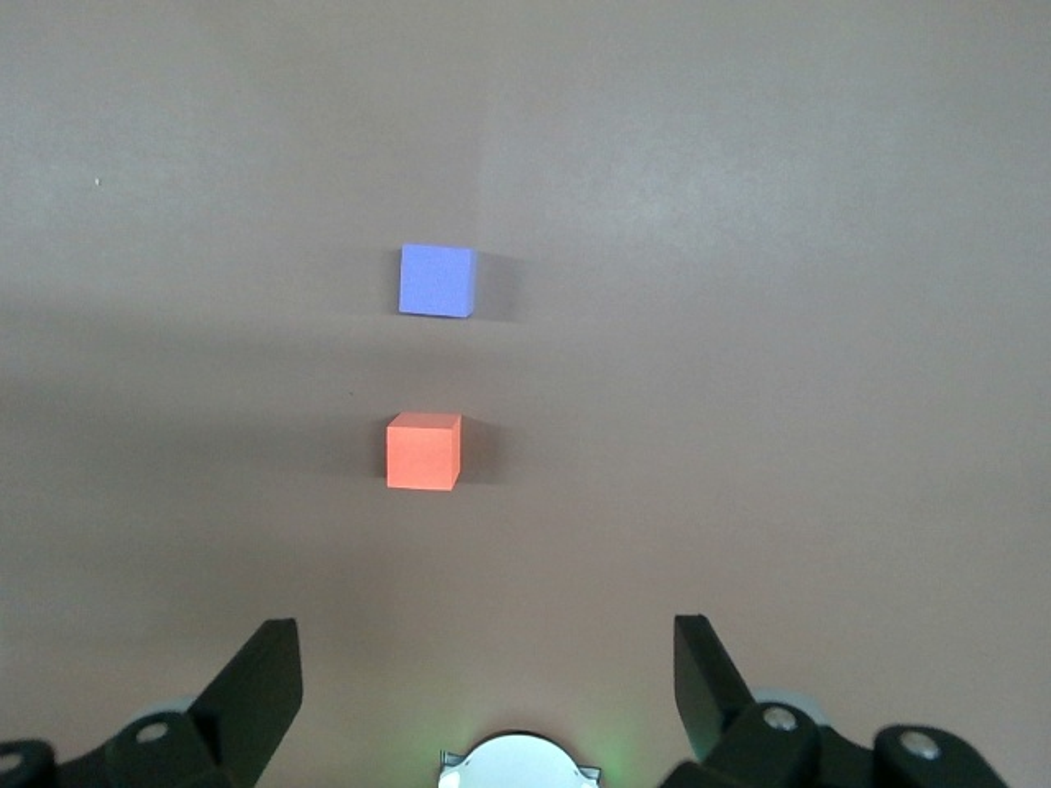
**Given a maximum jaw aperture of 3.5in, is the blue block at pixel column 436, row 271 narrow enough to be grasped between the jaws? True or false?**
True.

**Which 3D move takes the orange block at pixel column 421, row 439 to the blue block at pixel column 436, row 271, stated as camera left/right, up/down and forward/back distances?**
Right: 0.7in, then up: 5.9in, then back: 1.2in.

